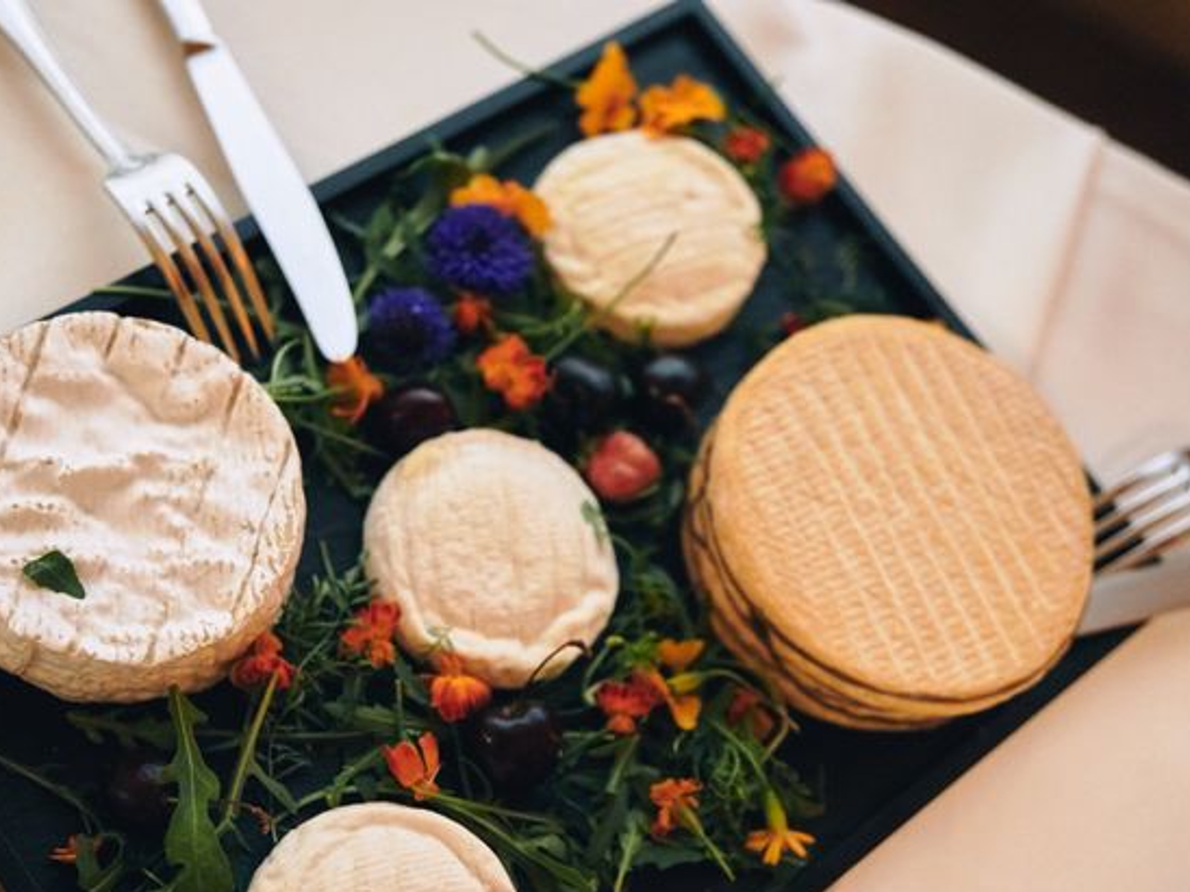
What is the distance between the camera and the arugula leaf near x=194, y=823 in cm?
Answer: Around 55 centimetres
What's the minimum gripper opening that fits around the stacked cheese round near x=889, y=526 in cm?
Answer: Around 12 centimetres
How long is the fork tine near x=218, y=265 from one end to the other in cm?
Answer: Around 5 centimetres
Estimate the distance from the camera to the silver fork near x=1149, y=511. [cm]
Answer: Around 65 centimetres
